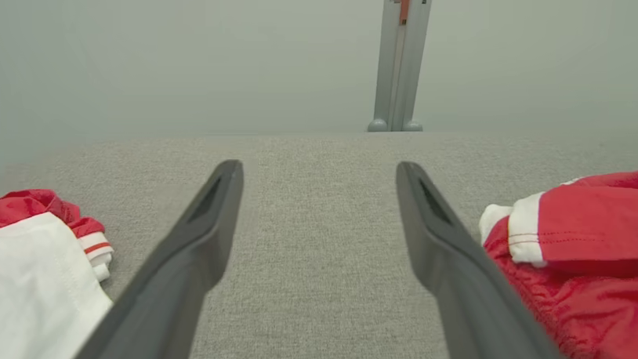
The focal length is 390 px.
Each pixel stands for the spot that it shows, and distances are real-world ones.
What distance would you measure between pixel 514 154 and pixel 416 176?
36.0cm

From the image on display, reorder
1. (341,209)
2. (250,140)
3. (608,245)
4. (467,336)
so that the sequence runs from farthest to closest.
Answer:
(250,140)
(341,209)
(608,245)
(467,336)

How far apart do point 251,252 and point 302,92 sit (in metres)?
0.502

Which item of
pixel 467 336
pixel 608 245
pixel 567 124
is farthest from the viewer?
pixel 567 124

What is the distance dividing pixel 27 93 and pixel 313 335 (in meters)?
0.755

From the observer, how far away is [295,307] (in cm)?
24.2

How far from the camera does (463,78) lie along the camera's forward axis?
2.380 feet

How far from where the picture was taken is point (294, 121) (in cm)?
76.3

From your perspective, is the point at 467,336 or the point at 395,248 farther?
the point at 395,248

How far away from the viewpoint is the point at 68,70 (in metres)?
0.671

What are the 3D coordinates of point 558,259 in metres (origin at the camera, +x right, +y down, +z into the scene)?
(0.135, 0.045, 0.220)

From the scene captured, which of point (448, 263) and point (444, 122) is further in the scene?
point (444, 122)

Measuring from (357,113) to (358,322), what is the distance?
0.575 m

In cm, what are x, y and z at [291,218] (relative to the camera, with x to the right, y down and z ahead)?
(-2.2, 3.1, 30.9)

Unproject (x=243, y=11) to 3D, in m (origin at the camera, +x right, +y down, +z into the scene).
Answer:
(-0.130, -0.291, 0.639)

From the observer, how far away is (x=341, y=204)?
324 millimetres

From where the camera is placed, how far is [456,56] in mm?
700

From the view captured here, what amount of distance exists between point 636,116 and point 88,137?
3.680ft

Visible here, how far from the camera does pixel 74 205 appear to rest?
1.054ft

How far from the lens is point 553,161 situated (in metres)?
0.396

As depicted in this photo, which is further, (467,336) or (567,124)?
(567,124)

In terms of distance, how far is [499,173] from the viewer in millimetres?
371

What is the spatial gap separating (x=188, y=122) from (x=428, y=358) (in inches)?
25.68
